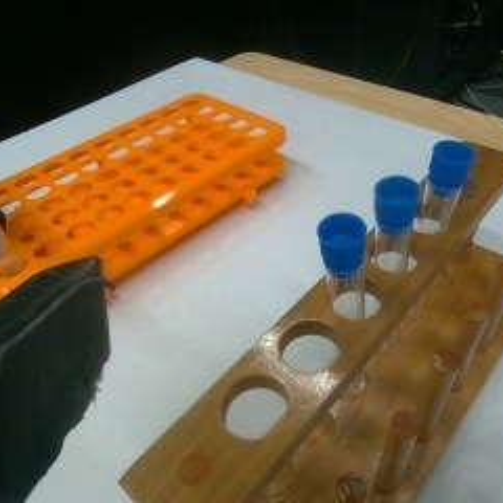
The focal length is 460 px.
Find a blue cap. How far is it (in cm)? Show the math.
Pixel: (340, 227)
Edges: (341, 212), (341, 273)
Size in pixels = 273 - 212 = 61 px
Real size ≈ 2.1 cm
Depth = focal length * real size / size in pixels = 460 * 2.1 / 61 = 15.8 cm
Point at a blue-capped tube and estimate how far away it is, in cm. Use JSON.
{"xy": [451, 162], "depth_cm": 17.7}
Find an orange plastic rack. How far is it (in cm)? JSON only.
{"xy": [130, 189], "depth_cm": 32.0}
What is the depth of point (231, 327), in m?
0.284
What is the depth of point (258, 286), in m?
0.307
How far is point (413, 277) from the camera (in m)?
0.187
